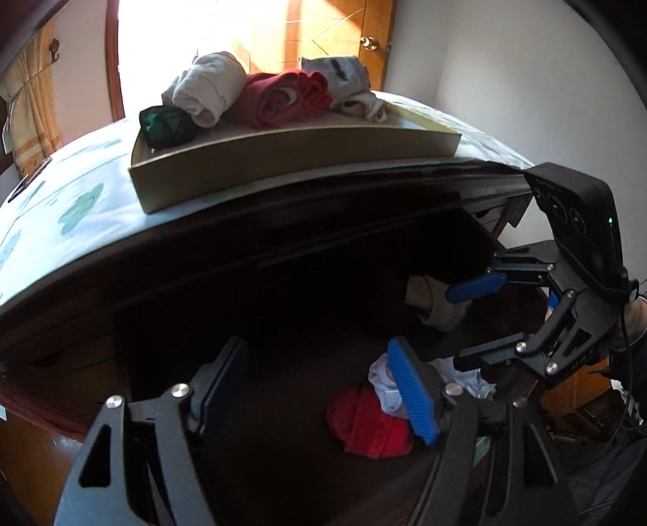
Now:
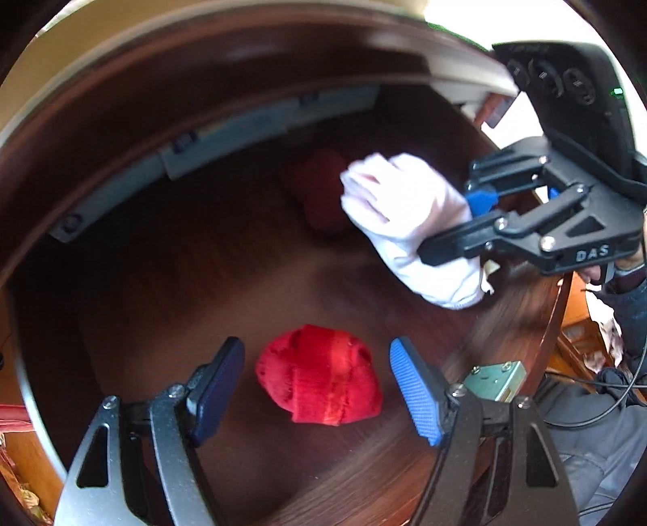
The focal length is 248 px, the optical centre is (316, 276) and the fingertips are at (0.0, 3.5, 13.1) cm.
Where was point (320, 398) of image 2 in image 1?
[370, 433]
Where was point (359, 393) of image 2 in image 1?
[397, 432]
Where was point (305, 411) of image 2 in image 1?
[357, 442]
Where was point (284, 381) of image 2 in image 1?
[347, 417]
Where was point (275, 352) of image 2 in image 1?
[343, 398]
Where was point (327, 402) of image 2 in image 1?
[374, 437]
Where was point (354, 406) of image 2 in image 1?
[392, 442]
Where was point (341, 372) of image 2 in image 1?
[387, 414]
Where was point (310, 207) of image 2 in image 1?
[372, 308]
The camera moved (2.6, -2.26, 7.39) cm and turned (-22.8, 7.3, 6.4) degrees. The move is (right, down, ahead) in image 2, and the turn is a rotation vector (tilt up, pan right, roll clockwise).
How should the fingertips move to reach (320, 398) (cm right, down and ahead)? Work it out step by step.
In image 1: (370, 433)
Lens distortion: too large to triangulate
Depth ≈ 12.9 cm
Right of the camera ≈ 0.2 cm
Down from the camera ≈ 6.9 cm
From the fingertips = (right, down, depth) - fingertips = (0.2, 6.9, 12.9) - (0.0, 3.5, 13.1) = (0.2, 3.4, -0.2) cm
Would the fingertips close on that exact spot? no
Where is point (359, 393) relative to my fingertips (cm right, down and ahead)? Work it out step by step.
In image 1: (397, 432)
Lens distortion: too large to triangulate
Depth ≈ 12.9 cm
Right of the camera ≈ 2.5 cm
Down from the camera ≈ 6.7 cm
From the fingertips = (right, down, depth) - fingertips = (2.5, 6.7, 12.9) - (0.0, 3.5, 13.1) = (2.5, 3.2, -0.2) cm
Would the fingertips close on that exact spot? no
